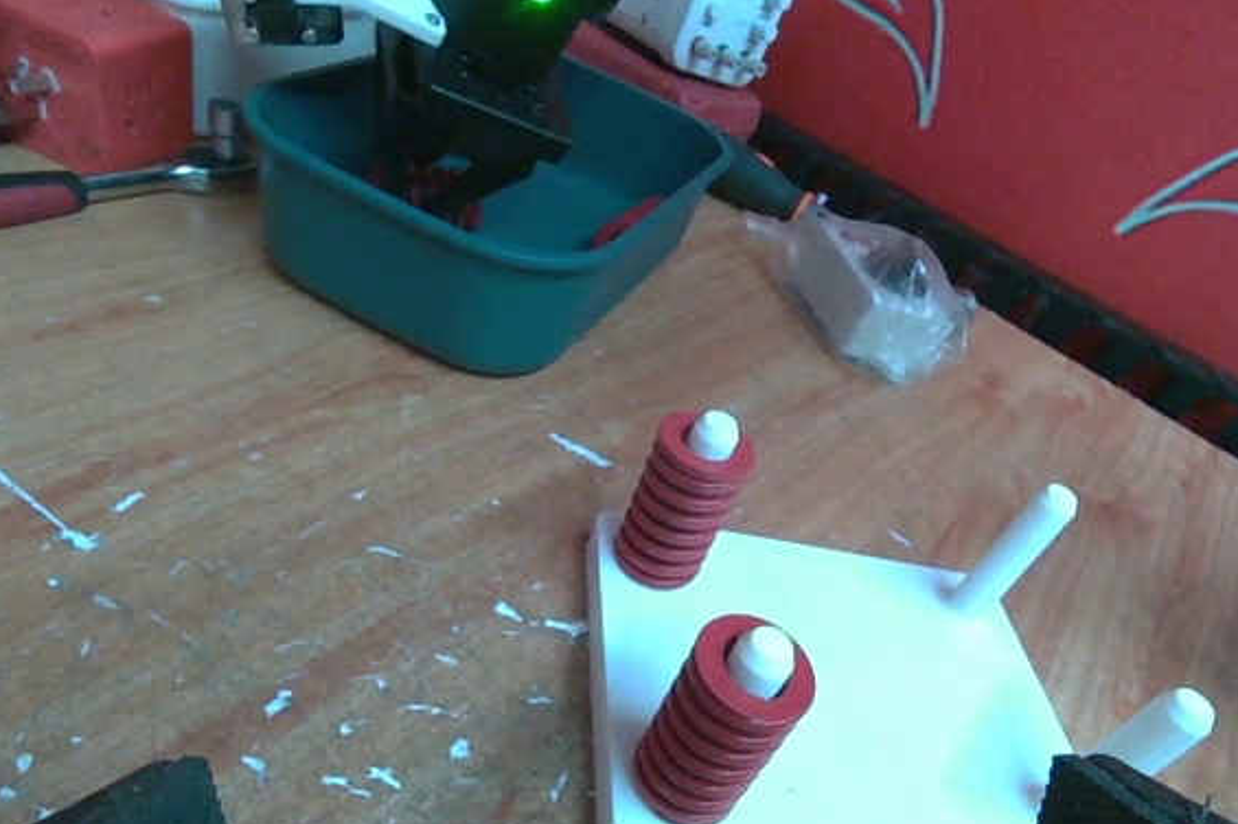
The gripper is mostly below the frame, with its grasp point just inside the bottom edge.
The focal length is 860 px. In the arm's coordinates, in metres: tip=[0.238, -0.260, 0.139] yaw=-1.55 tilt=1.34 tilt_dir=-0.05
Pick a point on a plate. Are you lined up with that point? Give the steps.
Plate: pixel (892, 728)
Spot straight below the gripper: below the picture
Gap right in the picture ≈ 0.116 m
Gap up in the picture ≈ 0.106 m
Picture right, in the arm's axes = (cos(yaw), sin(yaw)) = (cos(-1.55), sin(-1.55)) = (0.021, -1.000)
Picture up, in the arm's axes = (-sin(yaw), cos(yaw)) = (1.000, 0.021)
Move = gap right × picture right + gap up × picture up = 0.116 × (0.021, -1.000) + 0.106 × (1.000, 0.021) = (0.108, -0.114) m
Target = tip + move = (0.238, -0.260) + (0.108, -0.114) = (0.346, -0.374) m
Length of the move = √(0.108² + (-0.114)²) = 0.157 m
Lined up (within 0.02 m)? 0.157 ≥ 0.02, so no
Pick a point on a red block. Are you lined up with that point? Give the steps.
Red block: pixel (82, 71)
Spot straight below the gripper: below the picture
Gap right in the picture ≈ -0.215 m
Gap up in the picture ≈ 0.324 m
Picture right, in the arm's axes = (cos(yaw), sin(yaw)) = (cos(-1.55), sin(-1.55)) = (0.021, -1.000)
Picture up, in the arm's axes = (-sin(yaw), cos(yaw)) = (1.000, 0.021)
Move = gap right × picture right + gap up × picture up = -0.215 × (0.021, -1.000) + 0.324 × (1.000, 0.021) = (0.319, 0.222) m
Target = tip + move = (0.238, -0.260) + (0.319, 0.222) = (0.557, -0.038) m
Length of the move = √(0.319² + 0.222²) = 0.389 m
Lined up (within 0.02 m)? 0.389 ≥ 0.02, so no
